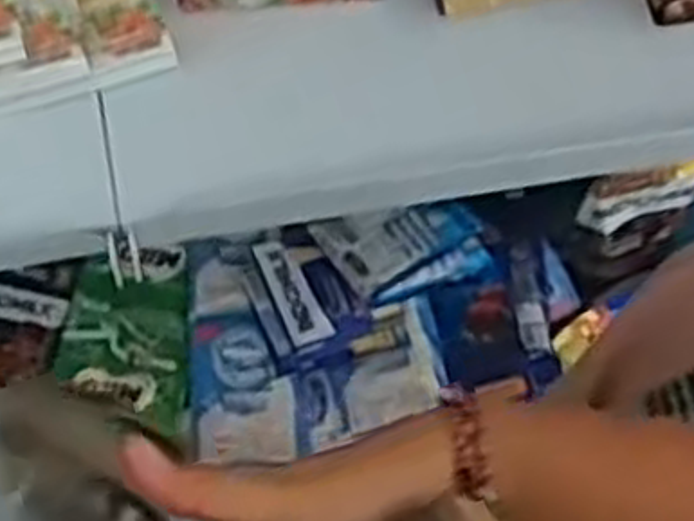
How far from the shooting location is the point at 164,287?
0.842m

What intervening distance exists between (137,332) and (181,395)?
0.051m

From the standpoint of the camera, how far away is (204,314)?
82.6 centimetres

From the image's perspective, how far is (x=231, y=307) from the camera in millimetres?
819

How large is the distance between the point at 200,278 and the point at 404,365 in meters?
0.150

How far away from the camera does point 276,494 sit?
0.387 metres

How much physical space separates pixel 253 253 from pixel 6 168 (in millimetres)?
185

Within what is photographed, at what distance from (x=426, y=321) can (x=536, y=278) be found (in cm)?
7.8

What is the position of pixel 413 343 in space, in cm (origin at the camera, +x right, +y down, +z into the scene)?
(4.2, 5.3, 81.2)

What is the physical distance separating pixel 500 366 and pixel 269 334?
15.0cm

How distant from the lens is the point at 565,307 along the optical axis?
0.836 meters

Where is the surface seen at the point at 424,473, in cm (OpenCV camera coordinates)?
(2.4, 6.8, 40.6)

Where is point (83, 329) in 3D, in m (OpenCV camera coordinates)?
(-0.178, 0.046, 0.820)

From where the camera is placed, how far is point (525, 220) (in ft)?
2.745

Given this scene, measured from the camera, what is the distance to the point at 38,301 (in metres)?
0.822

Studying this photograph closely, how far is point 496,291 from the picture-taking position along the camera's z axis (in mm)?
816

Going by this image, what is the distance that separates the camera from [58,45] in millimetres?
449
